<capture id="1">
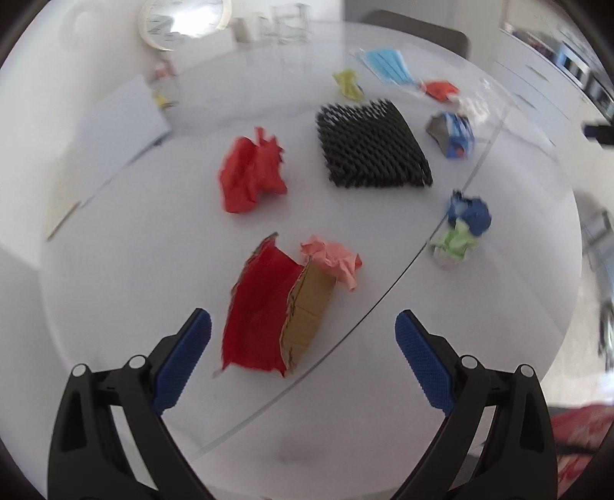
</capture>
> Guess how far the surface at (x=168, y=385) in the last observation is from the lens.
6.5 cm
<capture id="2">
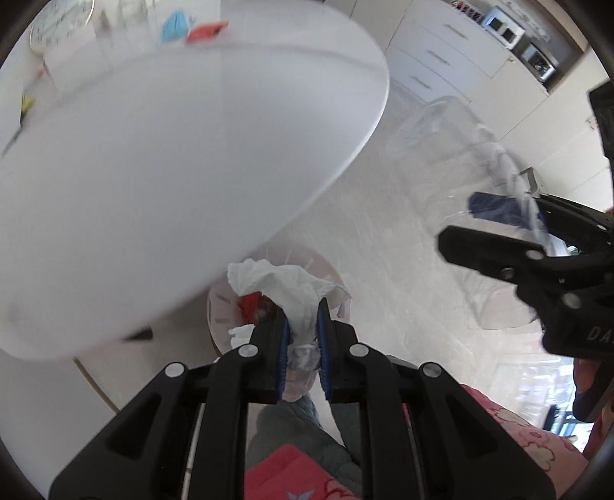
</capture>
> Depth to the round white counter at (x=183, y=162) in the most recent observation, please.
19.5 cm
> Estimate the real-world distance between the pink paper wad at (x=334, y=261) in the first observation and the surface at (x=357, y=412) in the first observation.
11.5 cm
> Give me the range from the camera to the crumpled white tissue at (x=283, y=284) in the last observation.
10.4 cm
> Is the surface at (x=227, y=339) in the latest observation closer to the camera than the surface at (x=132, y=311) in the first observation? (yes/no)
No
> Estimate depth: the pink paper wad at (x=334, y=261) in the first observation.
16.6 cm
